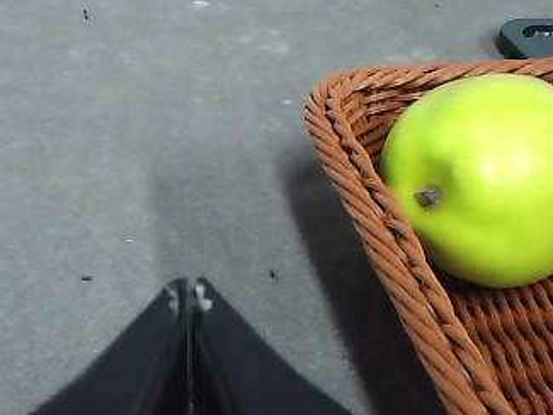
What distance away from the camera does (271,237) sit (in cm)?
33.3

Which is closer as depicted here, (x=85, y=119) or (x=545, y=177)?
(x=545, y=177)

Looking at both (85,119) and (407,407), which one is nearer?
(407,407)

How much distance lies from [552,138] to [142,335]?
19.2cm

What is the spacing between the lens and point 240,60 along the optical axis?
1.501ft

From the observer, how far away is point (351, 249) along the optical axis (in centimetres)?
33.2

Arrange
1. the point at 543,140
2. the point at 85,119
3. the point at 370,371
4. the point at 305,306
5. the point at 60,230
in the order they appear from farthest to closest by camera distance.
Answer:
the point at 85,119 → the point at 60,230 → the point at 305,306 → the point at 370,371 → the point at 543,140

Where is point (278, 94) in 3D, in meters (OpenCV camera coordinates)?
(0.001, -0.063, 0.429)

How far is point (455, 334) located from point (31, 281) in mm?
168

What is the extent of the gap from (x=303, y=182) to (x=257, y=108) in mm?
69

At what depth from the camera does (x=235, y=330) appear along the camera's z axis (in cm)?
11.0

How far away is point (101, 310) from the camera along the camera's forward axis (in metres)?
0.291

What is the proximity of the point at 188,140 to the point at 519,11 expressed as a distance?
0.924 ft

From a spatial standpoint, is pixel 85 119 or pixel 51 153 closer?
pixel 51 153

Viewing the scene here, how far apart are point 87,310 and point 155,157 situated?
0.342ft

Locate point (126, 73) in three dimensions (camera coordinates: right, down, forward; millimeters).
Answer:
(-86, -77, 433)

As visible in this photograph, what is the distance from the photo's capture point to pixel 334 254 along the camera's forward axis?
0.328 metres

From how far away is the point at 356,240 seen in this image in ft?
1.102

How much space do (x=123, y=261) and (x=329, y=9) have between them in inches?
11.12

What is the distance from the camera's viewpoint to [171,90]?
0.423 m

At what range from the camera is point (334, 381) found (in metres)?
0.275

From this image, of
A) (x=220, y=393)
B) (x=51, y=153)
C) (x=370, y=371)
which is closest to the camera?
(x=220, y=393)

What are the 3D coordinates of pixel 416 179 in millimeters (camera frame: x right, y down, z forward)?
(46, -10, 264)
